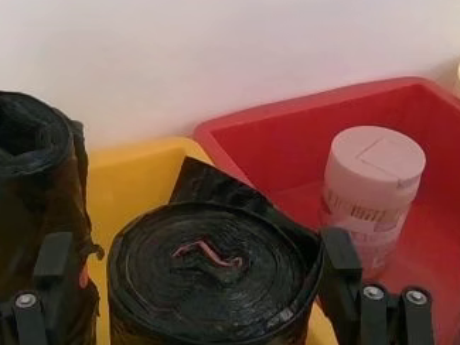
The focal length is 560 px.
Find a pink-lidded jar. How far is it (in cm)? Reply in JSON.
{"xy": [374, 167], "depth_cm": 29.9}
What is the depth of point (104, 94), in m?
0.319
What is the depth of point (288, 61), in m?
0.356
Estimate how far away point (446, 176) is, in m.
0.391
